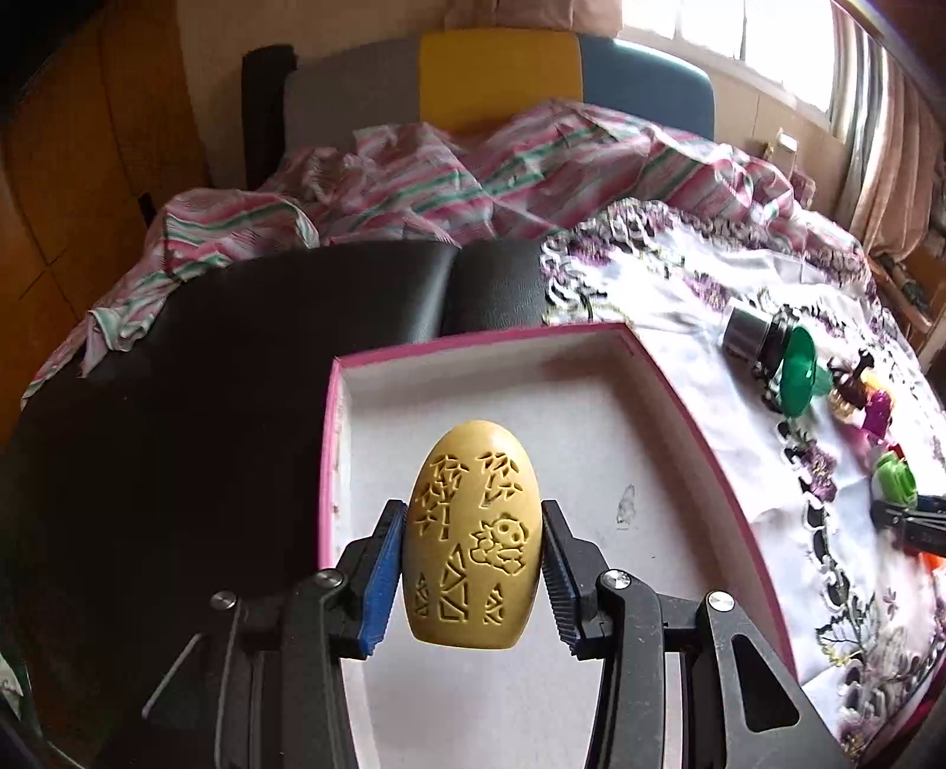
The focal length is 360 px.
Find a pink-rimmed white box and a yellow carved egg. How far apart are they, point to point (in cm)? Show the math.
Pink-rimmed white box: pixel (612, 444), depth ≈ 19.4 cm
Yellow carved egg: pixel (471, 559), depth ≈ 9.3 cm
Offset across the image ≈ 8.3 cm
Depth offset = 19.4 - 9.3 = 10.1 cm
Distance = √(offset across the image² + depth offset²) = √(8.3² + 10.1²) = 13.1 cm
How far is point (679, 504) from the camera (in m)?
0.17
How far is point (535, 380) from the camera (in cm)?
22.4
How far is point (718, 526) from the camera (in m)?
0.15
